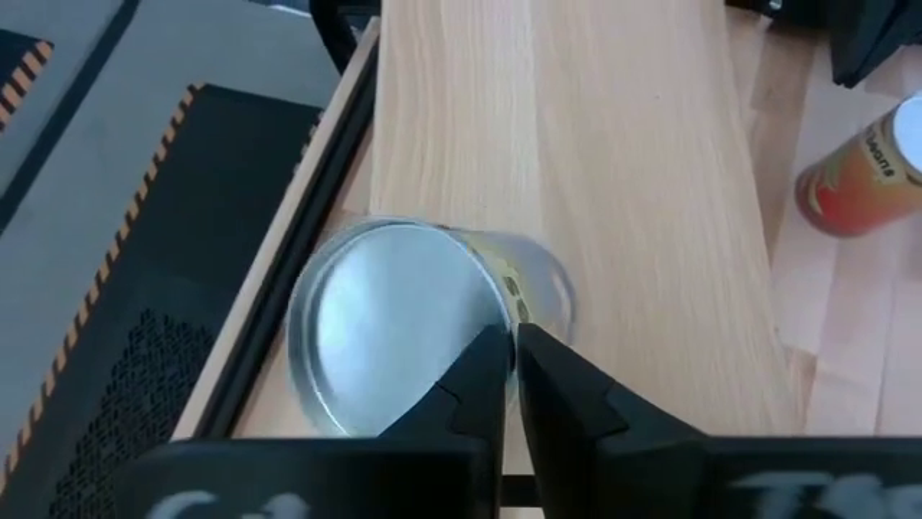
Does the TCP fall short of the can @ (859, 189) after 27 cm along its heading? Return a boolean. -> False
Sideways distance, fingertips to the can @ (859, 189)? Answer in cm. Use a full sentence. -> Measured left/right from the fingertips, the can @ (859, 189) sits 25.2 cm right.
